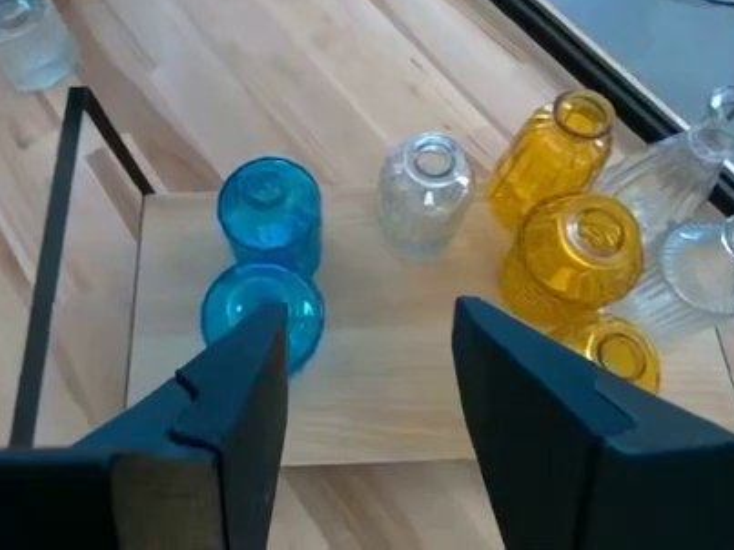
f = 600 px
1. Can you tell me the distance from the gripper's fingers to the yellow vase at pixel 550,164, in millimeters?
297 mm
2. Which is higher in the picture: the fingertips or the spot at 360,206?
the spot at 360,206
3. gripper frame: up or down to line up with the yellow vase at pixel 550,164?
down
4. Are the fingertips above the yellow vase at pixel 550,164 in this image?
no
